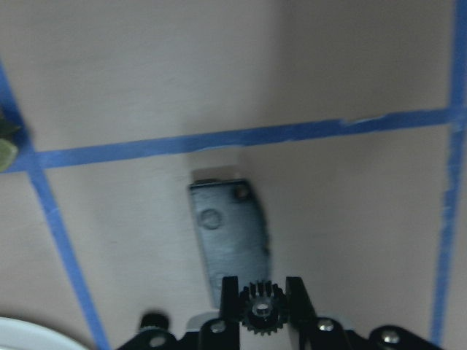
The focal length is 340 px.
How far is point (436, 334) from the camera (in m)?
0.237
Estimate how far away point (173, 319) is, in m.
0.227
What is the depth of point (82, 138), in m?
0.177
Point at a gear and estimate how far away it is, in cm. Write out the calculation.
Position in the image: (265, 313)
Opposite edges: (263, 281), (265, 332)
Size in pixels = √((265 − 263)² + (332 − 281)²) = 51 px
Real size ≈ 2.1 cm
Depth = focal length × real size / size in pixels = 340 × 2.1 / 51 = 14.0 cm
